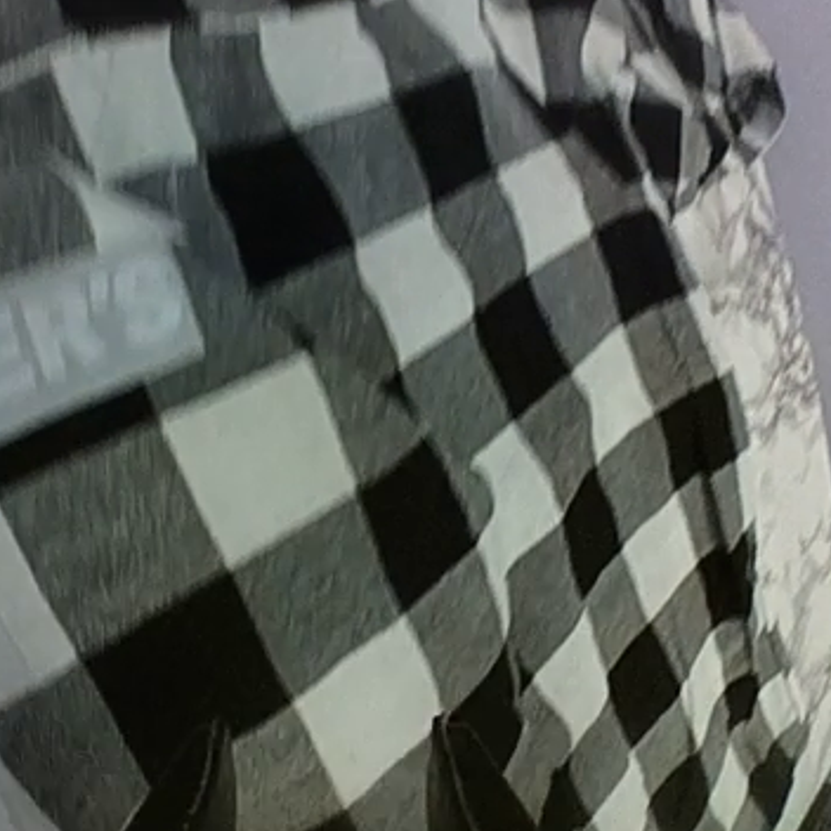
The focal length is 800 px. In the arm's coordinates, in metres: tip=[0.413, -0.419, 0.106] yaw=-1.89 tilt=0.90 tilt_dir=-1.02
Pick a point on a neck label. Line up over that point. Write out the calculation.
Neck label: pixel (3, 357)
Going straight down, the gripper lands at: (117, 677)
Gap right in the picture: about -0.025 m
Gap up in the picture: about 0.061 m
Picture right, in the arm's axes = (cos(yaw), sin(yaw)) = (cos(-1.89), sin(-1.89)) = (-0.314, -0.949)
Picture up, in the arm's axes = (-sin(yaw), cos(yaw)) = (0.949, -0.314)
Move = gap right * picture right + gap up * picture up = -0.025 * (-0.314, -0.949) + 0.061 * (0.949, -0.314) = (0.066, 0.005) m
New position = tip + move = (0.413, -0.419) + (0.066, 0.005) = (0.479, -0.414) m
Length of the move = sqrt(0.066^2 + 0.005^2) = 0.066 m
Lined up before moving (within 0.02 m)? 0.066 >= 0.02, so no
